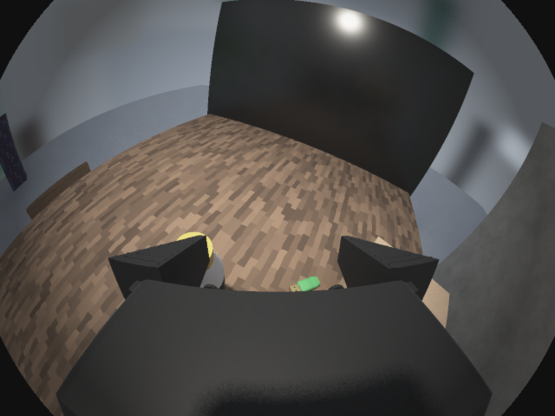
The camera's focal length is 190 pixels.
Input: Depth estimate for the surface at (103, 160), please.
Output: Depth: 1351 mm.
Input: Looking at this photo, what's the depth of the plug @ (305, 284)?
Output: Approximately 226 mm.
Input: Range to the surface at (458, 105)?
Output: 285 mm.
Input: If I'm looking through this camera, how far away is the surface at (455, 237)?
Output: Somewhere near 1634 mm.
